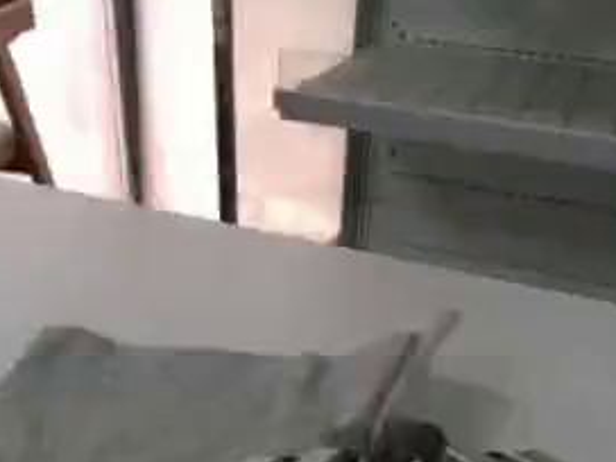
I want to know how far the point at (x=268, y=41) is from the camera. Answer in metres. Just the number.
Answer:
1.636
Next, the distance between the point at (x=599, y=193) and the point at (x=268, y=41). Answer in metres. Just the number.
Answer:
0.791
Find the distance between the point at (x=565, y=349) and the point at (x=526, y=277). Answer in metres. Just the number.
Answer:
1.008
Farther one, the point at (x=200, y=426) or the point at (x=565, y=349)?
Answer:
point at (x=565, y=349)
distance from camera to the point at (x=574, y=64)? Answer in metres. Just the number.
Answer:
1.110
